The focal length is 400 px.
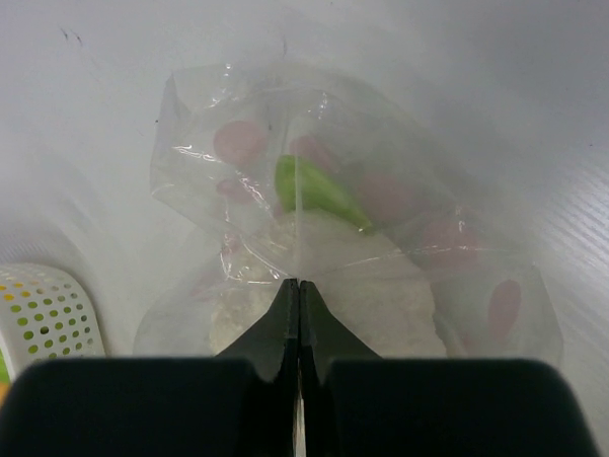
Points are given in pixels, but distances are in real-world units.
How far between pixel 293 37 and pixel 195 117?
8.3 cm

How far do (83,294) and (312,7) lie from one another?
0.314 metres

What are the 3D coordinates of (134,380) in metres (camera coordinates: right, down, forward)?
(-0.014, 0.013, 0.033)

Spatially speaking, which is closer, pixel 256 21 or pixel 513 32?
pixel 513 32

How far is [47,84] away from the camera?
33.7 centimetres

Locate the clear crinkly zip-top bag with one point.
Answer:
(330, 223)

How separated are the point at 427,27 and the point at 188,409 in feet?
0.624

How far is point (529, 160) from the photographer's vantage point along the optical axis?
167mm

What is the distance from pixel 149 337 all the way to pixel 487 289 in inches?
10.55

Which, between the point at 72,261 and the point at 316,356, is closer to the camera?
the point at 316,356

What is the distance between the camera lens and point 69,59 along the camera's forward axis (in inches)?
12.37

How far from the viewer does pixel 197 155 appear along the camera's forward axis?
10.19 inches

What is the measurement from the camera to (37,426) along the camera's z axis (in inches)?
1.18

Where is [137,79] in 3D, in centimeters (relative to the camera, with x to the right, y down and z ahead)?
(-11.7, -10.5, 27.9)

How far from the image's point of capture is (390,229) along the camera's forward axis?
0.673 ft

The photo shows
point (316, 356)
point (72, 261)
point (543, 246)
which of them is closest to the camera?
point (316, 356)

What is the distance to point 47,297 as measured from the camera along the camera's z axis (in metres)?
0.330

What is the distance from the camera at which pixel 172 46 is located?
25.6 centimetres
